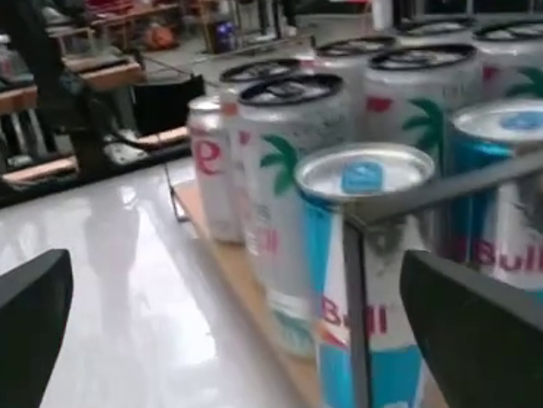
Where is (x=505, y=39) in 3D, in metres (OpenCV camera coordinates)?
(0.125, -0.089, 0.279)

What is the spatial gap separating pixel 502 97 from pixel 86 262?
1.383 feet

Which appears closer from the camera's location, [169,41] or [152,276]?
[152,276]

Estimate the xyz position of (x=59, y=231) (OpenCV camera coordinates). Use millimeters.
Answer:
(-277, 37, 590)

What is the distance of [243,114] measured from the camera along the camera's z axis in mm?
236

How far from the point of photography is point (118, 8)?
160.57 inches

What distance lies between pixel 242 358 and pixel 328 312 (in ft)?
0.564

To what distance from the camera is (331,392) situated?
229mm

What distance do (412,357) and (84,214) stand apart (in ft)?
1.757

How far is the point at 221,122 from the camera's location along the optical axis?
1.192ft

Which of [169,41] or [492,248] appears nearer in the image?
[492,248]

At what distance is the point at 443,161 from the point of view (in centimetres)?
24.3

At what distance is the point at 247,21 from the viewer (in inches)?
162.97

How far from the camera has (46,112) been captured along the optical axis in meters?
0.657

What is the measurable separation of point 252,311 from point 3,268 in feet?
1.159

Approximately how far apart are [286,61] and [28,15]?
0.435m

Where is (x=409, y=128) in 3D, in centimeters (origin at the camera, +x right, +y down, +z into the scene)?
(6.7, -3.7, 25.0)

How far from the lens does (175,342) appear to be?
379 mm

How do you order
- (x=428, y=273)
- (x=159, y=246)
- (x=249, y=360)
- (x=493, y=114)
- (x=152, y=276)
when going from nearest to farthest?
(x=428, y=273) → (x=493, y=114) → (x=249, y=360) → (x=152, y=276) → (x=159, y=246)

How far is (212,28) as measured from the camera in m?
4.148

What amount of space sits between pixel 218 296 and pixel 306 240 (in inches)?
9.54

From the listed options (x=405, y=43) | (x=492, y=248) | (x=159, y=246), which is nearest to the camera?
(x=492, y=248)

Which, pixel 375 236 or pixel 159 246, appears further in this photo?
pixel 159 246
